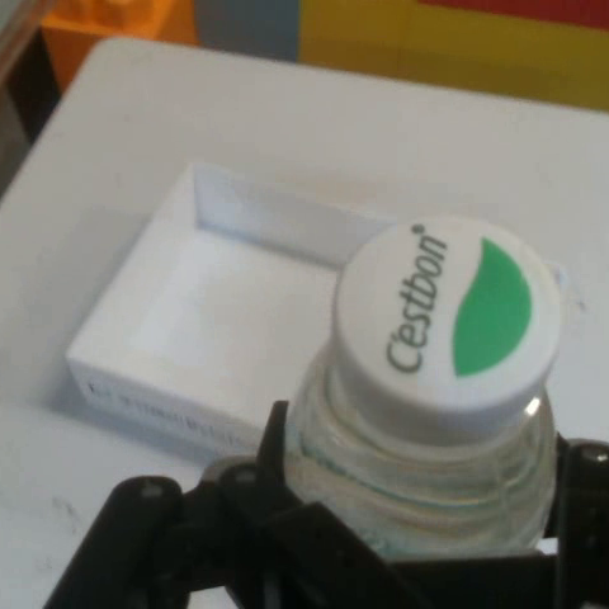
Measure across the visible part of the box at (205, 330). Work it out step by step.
Real size ≈ 21.4 cm
Edges: (151, 425), (286, 191)
Size in pixels = √((286 - 151)² + (425 - 191)²) = 270 px
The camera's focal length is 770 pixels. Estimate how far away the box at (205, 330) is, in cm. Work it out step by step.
Depth = focal length × real size / size in pixels = 770 × 21.4 / 270 = 61.0 cm
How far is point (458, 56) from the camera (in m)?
1.068
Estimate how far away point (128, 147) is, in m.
0.748
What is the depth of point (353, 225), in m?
0.618
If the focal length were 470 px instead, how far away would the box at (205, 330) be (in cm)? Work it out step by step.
Depth = focal length × real size / size in pixels = 470 × 21.4 / 270 = 37.3 cm
